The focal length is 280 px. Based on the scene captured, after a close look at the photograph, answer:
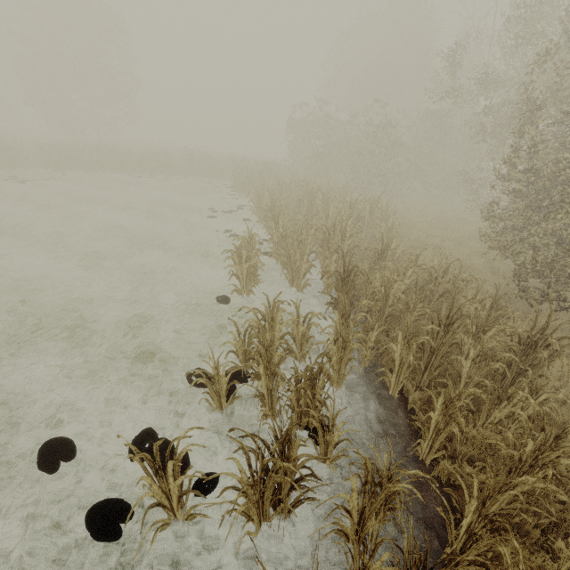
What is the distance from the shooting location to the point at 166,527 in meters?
3.20

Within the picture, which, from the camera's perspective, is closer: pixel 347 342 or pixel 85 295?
pixel 347 342

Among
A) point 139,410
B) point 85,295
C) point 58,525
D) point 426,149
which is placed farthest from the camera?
point 426,149

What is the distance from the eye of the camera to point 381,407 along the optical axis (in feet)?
16.2

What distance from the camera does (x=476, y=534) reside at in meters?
2.70

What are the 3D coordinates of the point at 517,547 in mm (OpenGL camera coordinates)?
(1780, -2004, -2178)

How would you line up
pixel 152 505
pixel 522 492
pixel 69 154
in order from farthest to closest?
1. pixel 69 154
2. pixel 522 492
3. pixel 152 505

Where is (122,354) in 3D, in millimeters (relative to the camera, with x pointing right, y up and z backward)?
(-3507, -1489, -6148)

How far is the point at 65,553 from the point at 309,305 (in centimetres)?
615

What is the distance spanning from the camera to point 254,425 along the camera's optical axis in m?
4.68

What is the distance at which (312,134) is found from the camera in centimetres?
2158

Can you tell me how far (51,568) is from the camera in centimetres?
318

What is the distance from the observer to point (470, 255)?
10984 mm

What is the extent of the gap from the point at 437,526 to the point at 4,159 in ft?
91.3

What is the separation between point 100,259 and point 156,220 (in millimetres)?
4569

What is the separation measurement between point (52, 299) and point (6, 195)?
40.1 feet

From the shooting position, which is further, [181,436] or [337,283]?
[337,283]

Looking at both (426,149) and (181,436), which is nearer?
(181,436)

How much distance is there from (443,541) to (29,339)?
8246mm

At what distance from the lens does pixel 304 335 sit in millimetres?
5441

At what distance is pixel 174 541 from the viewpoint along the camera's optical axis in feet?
11.1

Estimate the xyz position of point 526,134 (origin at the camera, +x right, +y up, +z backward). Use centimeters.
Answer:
(626, 391, -738)
